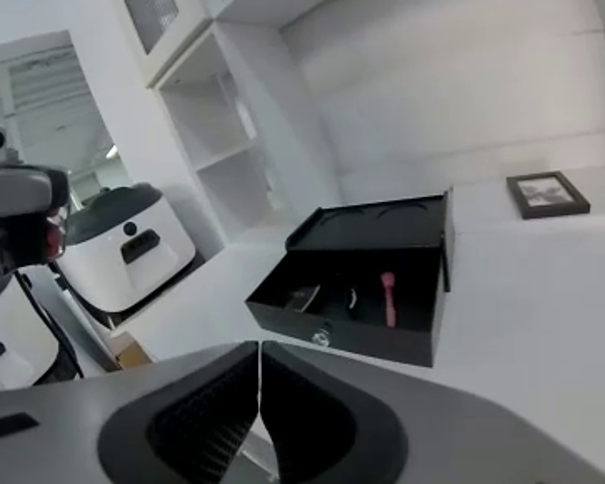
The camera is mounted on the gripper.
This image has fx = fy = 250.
Input: Give the 3D distance separating point [455, 64] and the pink brush @ [389, 286].
Output: 45.9 centimetres
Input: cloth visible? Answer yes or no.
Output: no
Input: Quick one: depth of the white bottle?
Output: not in the image
Input: Tell me the distance from the viewpoint to point [317, 164].
Output: 60.8 centimetres
